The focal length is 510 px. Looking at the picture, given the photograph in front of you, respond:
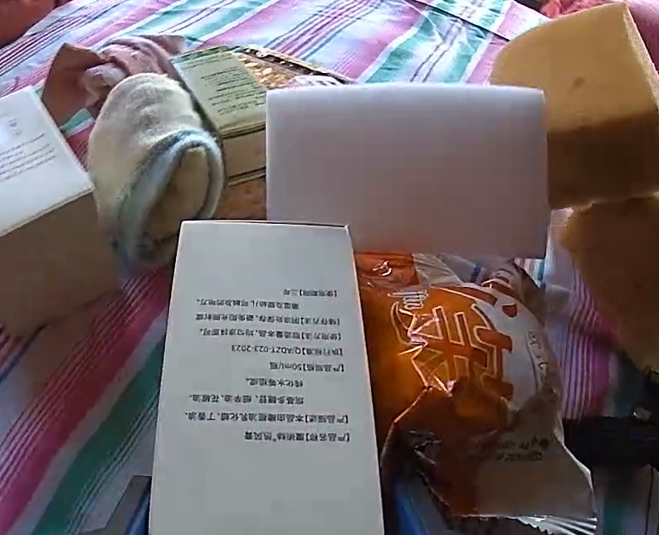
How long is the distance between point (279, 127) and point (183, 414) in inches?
3.66

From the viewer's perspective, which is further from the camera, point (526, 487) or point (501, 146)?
point (501, 146)

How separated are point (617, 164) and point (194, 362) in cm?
15.9

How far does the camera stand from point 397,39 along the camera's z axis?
1.252 ft

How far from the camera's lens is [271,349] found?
121 mm

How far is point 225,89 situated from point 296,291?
11.5cm

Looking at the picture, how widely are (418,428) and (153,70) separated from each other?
0.734ft

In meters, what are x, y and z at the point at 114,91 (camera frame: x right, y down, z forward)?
(-0.088, -0.078, 0.195)

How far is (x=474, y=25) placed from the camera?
1.448ft

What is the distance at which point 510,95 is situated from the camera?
0.137 m

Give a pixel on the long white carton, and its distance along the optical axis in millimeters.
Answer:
[265,386], 115 millimeters

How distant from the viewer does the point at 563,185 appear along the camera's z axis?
19.0 cm

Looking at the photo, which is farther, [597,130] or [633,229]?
[633,229]

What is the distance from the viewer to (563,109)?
170 millimetres

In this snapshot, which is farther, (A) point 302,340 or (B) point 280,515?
(A) point 302,340

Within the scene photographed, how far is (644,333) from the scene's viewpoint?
0.181m

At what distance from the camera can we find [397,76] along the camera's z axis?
335mm

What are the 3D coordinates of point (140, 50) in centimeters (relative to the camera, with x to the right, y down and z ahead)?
(-9.7, -12.1, 24.5)
